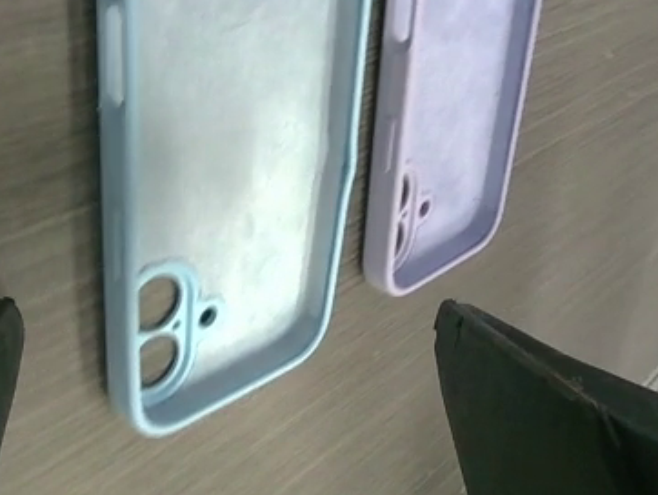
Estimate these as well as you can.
Estimate the distance that separates the blue case at (233,79) and the spot at pixel (31,137).
A: 5 centimeters
B: 8 centimeters
C: 19 centimeters
D: 12 centimeters
A
Estimate the distance that separates the spot at pixel (155,111) and the spot at pixel (440,42).
A: 11 centimeters
B: 21 centimeters
A
Estimate the distance that separates the spot at pixel (235,281) and the spot at pixel (279,459).
A: 4 centimeters
B: 18 centimeters
C: 2 centimeters
D: 8 centimeters
D
Estimate the distance that separates the spot at pixel (288,441) and the spot at pixel (228,31).
A: 15 centimeters
B: 70 centimeters
C: 42 centimeters
D: 25 centimeters
A
checking depth order, the spot at pixel (228,31) or the spot at pixel (440,42) nearer the camera?
A: the spot at pixel (440,42)
B: the spot at pixel (228,31)
B
